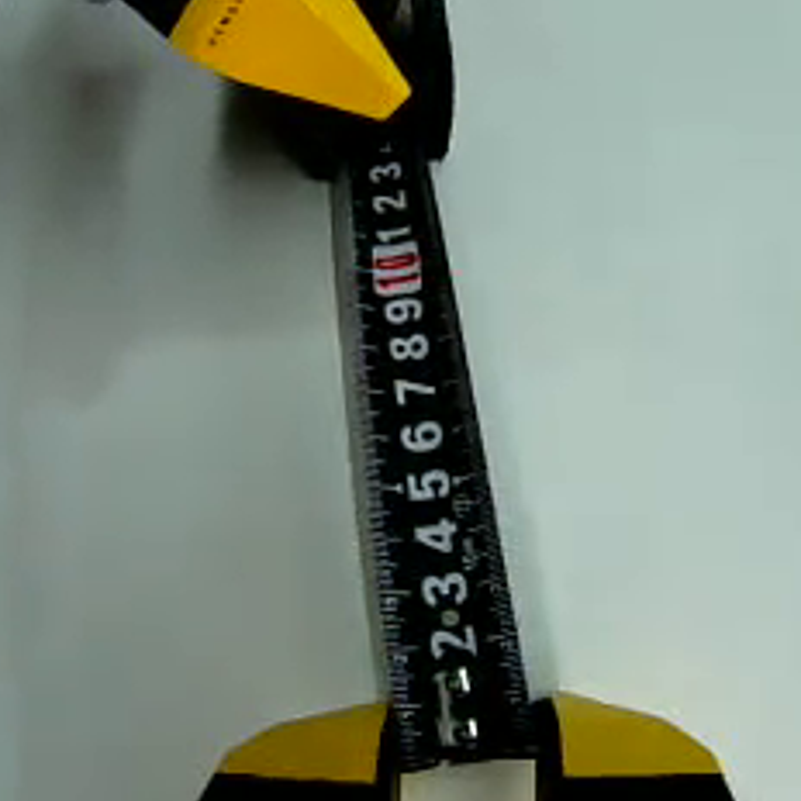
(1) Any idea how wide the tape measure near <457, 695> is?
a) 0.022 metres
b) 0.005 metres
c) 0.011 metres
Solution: a
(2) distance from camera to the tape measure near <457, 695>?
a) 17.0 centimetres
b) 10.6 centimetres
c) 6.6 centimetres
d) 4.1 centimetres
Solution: b
